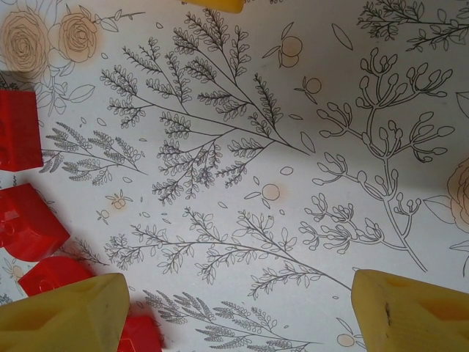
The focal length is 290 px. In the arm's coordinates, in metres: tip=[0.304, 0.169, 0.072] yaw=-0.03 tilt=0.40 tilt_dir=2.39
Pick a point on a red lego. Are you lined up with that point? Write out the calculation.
Red lego: pixel (20, 141)
Where the gripper would land: (274, 223)
Offset right in the image ~ -0.152 m
Offset up in the image ~ 0.045 m
Image right, in the arm's axes = (cos(yaw), sin(yaw)) = (cos(-0.03), sin(-0.03)) = (1.000, -0.030)
Image up, in the arm's axes = (-sin(yaw), cos(yaw)) = (0.030, 1.000)
Move = offset right * image right + offset up * image up = -0.152 * (1.000, -0.030) + 0.045 * (0.030, 1.000) = (-0.151, 0.050) m
New position = tip + move = (0.304, 0.169) + (-0.151, 0.050) = (0.153, 0.219) m
Distance to move = sqrt((-0.151)**2 + 0.050**2) = 0.159 m
Lined up (within 0.02 m)? 0.159 >= 0.02, so no
